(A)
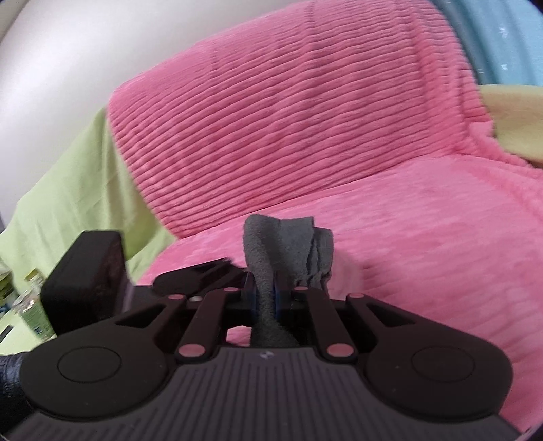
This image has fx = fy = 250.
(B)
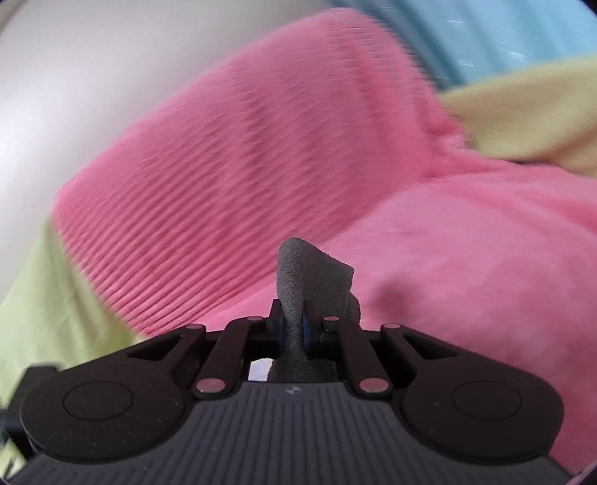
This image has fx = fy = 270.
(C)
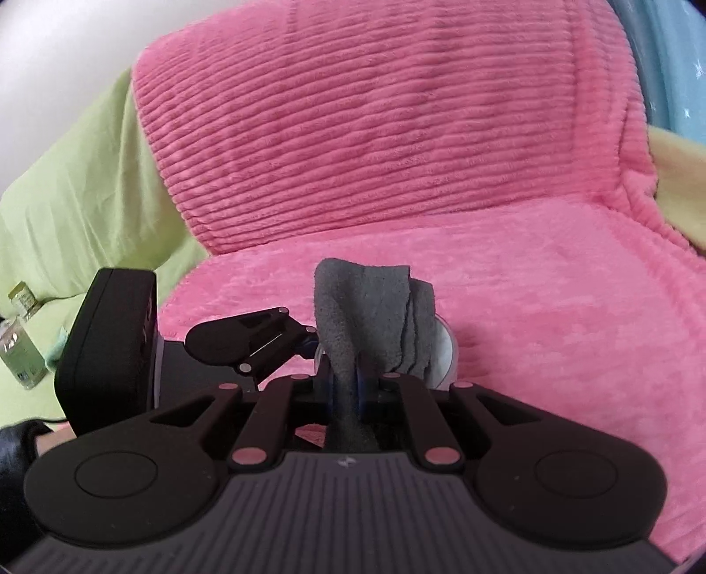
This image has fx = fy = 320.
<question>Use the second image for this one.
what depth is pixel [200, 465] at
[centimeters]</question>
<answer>3.2 cm</answer>
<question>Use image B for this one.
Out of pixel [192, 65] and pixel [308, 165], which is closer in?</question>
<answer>pixel [308, 165]</answer>
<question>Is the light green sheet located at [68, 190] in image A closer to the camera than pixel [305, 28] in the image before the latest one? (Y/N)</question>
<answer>N</answer>
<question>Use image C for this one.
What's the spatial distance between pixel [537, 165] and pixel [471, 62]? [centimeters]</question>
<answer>18.7 cm</answer>
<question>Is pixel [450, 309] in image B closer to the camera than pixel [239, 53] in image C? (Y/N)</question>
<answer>Y</answer>
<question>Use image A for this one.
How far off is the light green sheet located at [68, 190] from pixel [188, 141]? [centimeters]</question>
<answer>51.2 cm</answer>
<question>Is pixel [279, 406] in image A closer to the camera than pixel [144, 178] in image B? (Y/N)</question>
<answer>Y</answer>
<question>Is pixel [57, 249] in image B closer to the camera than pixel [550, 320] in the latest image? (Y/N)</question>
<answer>N</answer>
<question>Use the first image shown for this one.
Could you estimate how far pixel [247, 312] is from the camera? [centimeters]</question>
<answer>9.5 cm</answer>
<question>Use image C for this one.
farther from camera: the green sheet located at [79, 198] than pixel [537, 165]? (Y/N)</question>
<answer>Y</answer>
